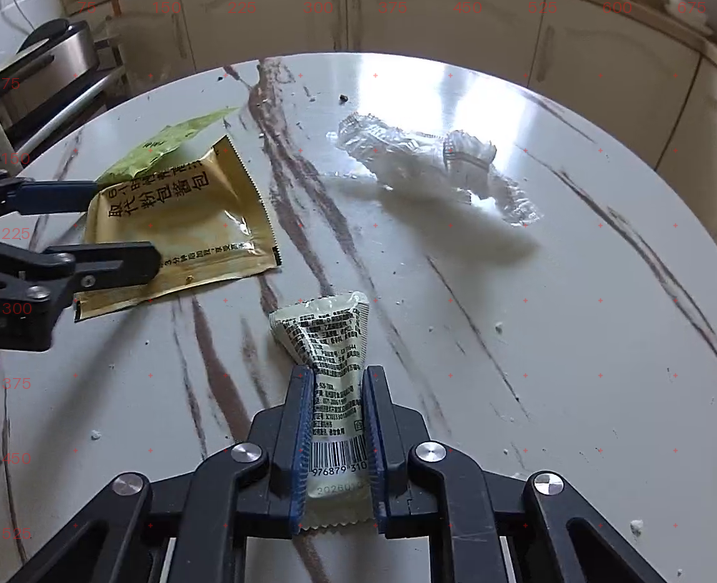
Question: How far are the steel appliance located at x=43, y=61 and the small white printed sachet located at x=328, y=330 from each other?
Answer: 87.8cm.

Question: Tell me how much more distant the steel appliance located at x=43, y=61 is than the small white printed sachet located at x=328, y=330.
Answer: 36.0cm.

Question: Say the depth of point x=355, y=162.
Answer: 21.0cm.

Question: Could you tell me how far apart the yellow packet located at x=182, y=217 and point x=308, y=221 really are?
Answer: 6.1cm.

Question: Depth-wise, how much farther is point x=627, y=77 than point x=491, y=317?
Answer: 48.9cm.

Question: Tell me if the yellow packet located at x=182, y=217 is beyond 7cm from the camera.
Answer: Yes.

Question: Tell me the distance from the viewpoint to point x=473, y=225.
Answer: 18.0cm.

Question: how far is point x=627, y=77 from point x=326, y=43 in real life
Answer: 71.6cm.

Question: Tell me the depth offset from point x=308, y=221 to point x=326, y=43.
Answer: 58.7cm.

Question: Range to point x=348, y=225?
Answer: 18.0cm.

